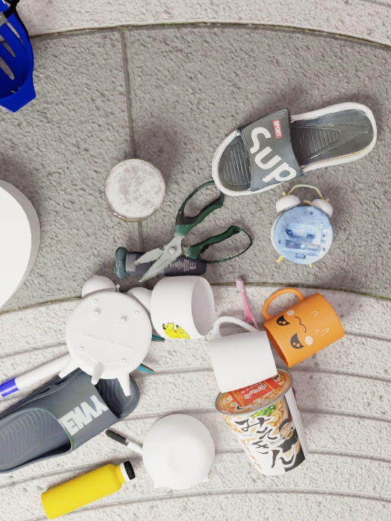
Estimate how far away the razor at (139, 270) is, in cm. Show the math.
Edges: (114, 263), (206, 263)
Real size across the view ~ 14.0 cm
Apparent size = 206 - 114 = 92 px
Focal length ~ 660 px
Distance from the camera = focal length * real size / apparent size = 660 * 14.0 / 92 = 100.4 cm
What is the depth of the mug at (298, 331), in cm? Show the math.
Edges: (279, 289), (316, 352)
Real size across the view ~ 11.2 cm
Apparent size = sqrt((316 - 279)**2 + (352 - 289)**2) = 73 px
Distance from the camera = focal length * real size / apparent size = 660 * 11.2 / 73 = 101.3 cm
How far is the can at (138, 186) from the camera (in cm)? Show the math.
Edges: (135, 158), (135, 222)
Real size across the view ~ 9.4 cm
Apparent size = 222 - 158 = 64 px
Distance from the camera = focal length * real size / apparent size = 660 * 9.4 / 64 = 96.9 cm
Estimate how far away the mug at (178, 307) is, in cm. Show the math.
Edges: (149, 307), (215, 307)
Real size across the view ~ 9.7 cm
Apparent size = 215 - 149 = 66 px
Distance from the camera = focal length * real size / apparent size = 660 * 9.7 / 66 = 97.0 cm
